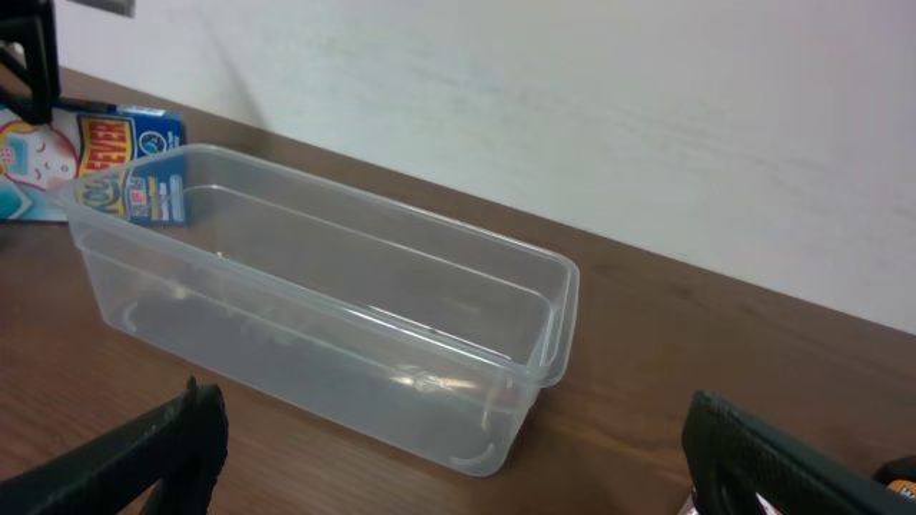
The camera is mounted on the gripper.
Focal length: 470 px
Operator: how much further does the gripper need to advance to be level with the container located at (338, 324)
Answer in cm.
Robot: 13.3 cm.
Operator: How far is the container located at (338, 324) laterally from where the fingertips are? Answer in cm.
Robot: Left: 6.1 cm.
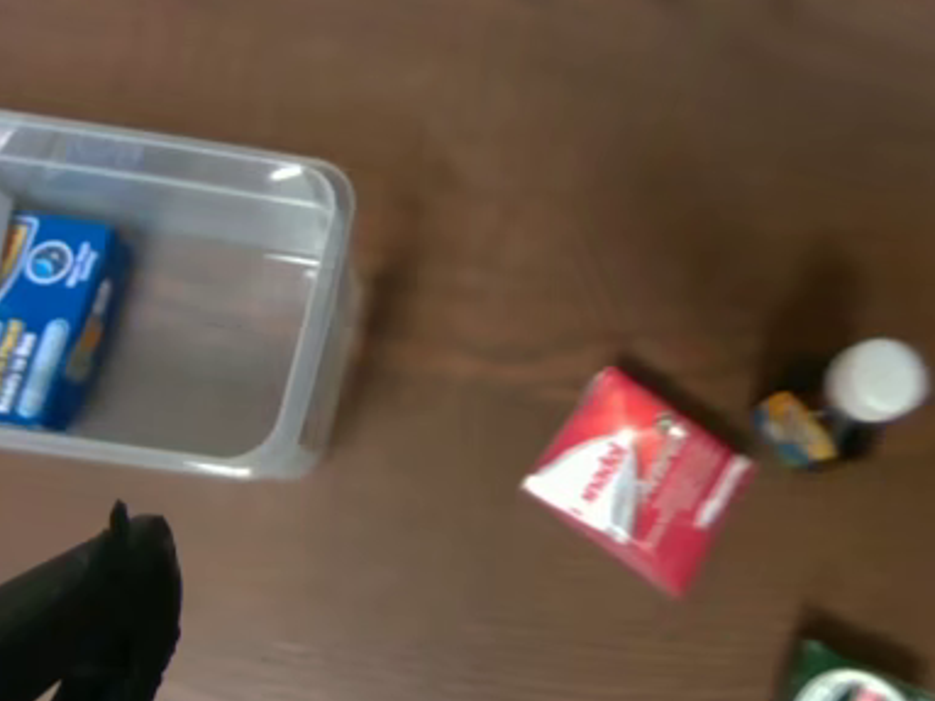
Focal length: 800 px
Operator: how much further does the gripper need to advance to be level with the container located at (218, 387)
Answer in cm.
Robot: 26.4 cm.
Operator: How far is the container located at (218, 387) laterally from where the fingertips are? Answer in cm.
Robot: Left: 17.4 cm.
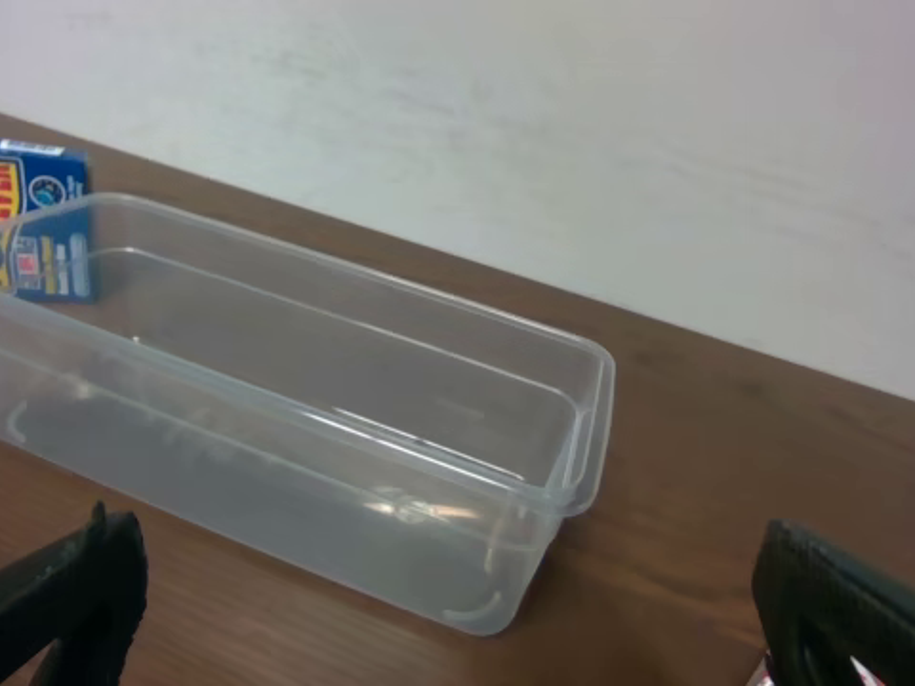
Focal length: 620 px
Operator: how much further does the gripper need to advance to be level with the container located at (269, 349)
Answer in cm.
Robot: 27.4 cm.
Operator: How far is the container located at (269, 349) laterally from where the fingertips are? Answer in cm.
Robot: Left: 11.3 cm.
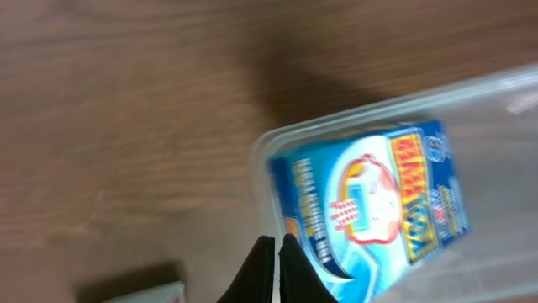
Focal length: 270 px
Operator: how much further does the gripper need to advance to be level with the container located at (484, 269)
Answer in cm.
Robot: 11.1 cm.
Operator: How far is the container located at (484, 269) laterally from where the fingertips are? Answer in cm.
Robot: Right: 20.4 cm.
